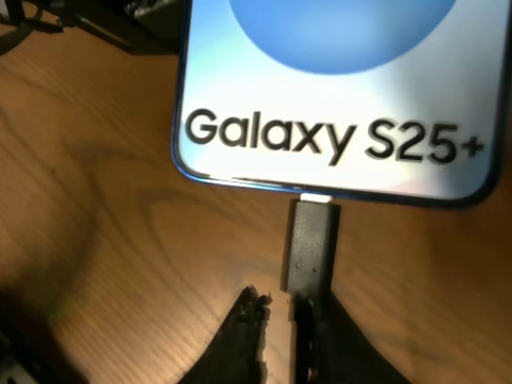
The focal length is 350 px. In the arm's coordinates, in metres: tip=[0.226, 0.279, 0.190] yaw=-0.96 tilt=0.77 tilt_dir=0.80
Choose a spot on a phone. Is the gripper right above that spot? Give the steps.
Phone: pixel (345, 92)
Where the gripper would land: (321, 312)
Gap right in the picture ≈ 0.022 m
Gap up in the picture ≈ 0.045 m
Picture right, in the arm's axes = (cos(yaw), sin(yaw)) = (cos(-0.96), sin(-0.96)) = (0.574, -0.819)
Picture up, in the arm's axes = (-sin(yaw), cos(yaw)) = (0.819, 0.574)
Move = gap right × picture right + gap up × picture up = 0.022 × (0.574, -0.819) + 0.045 × (0.819, 0.574) = (0.049, 0.008) m
Goal = tip + move = (0.226, 0.279) + (0.049, 0.008) = (0.275, 0.287) m
Distance to move = √(0.049² + 0.008²) = 0.050 m
Lined up (within 0.02 m)? 0.050 ≥ 0.02, so no
